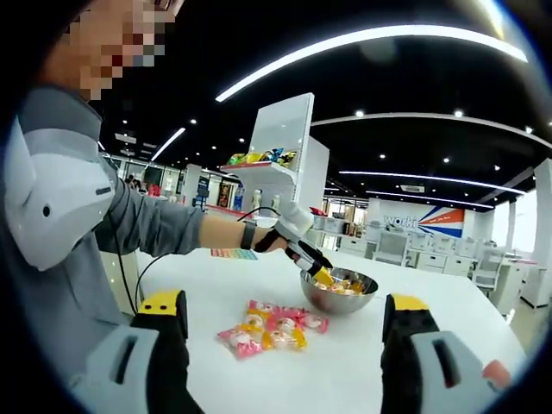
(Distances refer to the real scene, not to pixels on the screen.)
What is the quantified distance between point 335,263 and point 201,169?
5876 mm

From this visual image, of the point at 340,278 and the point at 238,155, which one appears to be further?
the point at 238,155

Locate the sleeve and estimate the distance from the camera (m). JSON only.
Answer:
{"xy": [147, 226], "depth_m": 0.294}

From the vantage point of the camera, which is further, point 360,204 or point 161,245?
point 360,204

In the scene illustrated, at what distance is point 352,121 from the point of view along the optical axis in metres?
3.145

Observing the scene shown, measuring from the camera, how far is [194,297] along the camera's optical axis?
35.0 centimetres

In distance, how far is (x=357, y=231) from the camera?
260.3cm

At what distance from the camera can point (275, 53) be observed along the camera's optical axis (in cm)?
170.4

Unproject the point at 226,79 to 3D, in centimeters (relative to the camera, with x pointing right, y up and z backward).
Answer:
(-93.9, 210.0, -232.2)

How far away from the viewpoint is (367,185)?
5620 mm

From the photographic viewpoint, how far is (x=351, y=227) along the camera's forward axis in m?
2.677

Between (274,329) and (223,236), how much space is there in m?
0.225

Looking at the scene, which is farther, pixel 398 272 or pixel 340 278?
pixel 398 272

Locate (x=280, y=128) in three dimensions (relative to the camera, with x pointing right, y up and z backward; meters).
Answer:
(-0.029, 0.762, -1.614)

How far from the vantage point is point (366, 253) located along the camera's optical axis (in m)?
2.293

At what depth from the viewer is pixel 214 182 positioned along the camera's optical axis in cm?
539.9

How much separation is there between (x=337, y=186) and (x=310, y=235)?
9.448 ft

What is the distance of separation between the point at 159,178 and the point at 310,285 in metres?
6.981
